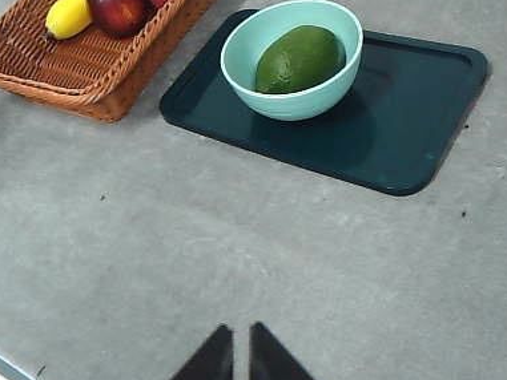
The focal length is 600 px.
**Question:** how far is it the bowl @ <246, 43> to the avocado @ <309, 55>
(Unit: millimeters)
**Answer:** 66 millimeters

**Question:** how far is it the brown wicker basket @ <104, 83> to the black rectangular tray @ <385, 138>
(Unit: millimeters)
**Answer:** 248 millimeters

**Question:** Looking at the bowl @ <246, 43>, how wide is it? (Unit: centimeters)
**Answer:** 11.8 centimeters

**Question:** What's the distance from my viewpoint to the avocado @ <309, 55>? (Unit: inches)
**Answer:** 19.3 inches

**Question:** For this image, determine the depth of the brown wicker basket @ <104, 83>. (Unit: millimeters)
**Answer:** 531 millimeters

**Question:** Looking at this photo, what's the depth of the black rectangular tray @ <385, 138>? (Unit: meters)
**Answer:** 0.487 meters

